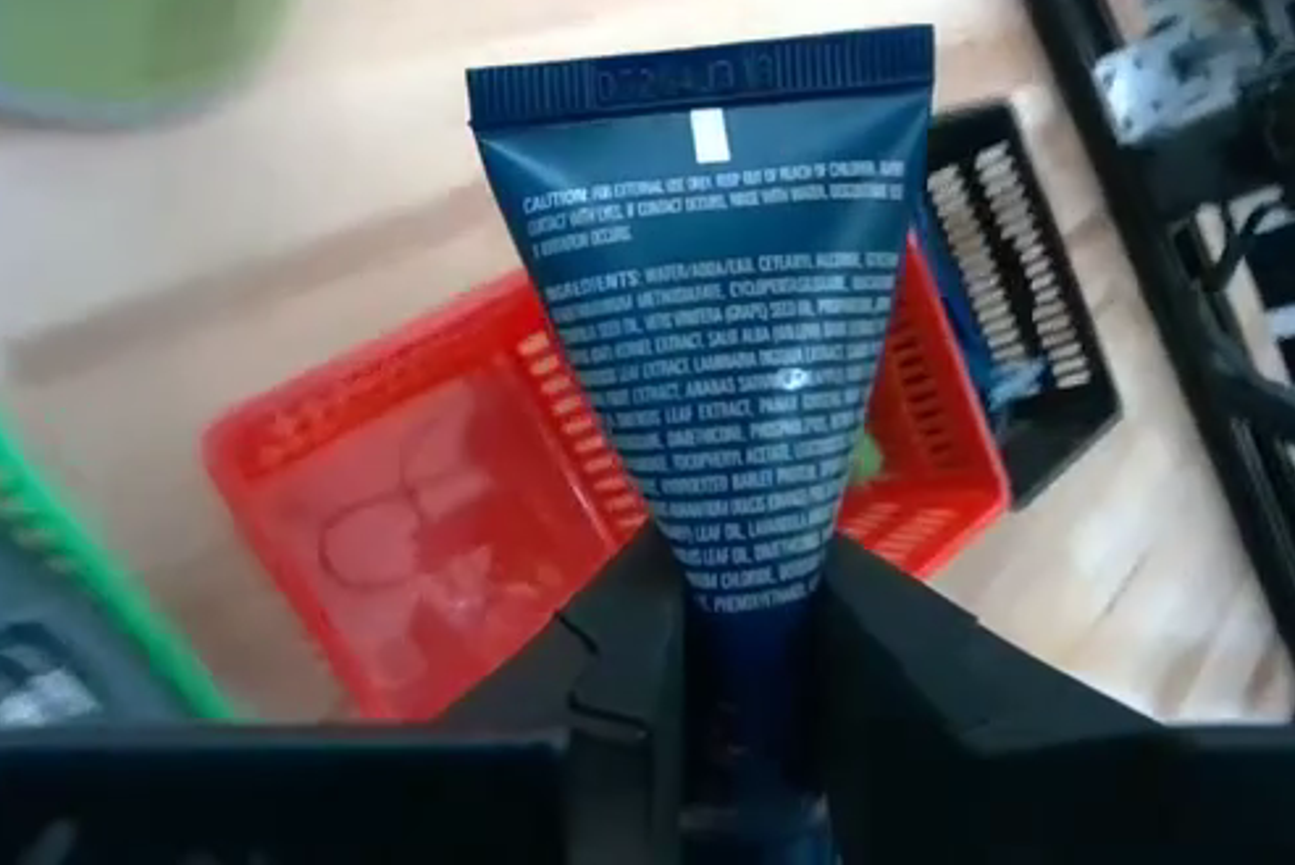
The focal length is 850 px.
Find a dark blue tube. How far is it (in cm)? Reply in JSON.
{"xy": [702, 172], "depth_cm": 8.1}
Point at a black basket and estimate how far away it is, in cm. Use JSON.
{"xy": [988, 206], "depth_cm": 39.6}
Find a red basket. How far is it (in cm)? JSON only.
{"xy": [424, 482], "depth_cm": 24.7}
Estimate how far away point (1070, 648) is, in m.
0.422
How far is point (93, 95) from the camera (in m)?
0.198
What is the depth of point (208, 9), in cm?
18.2
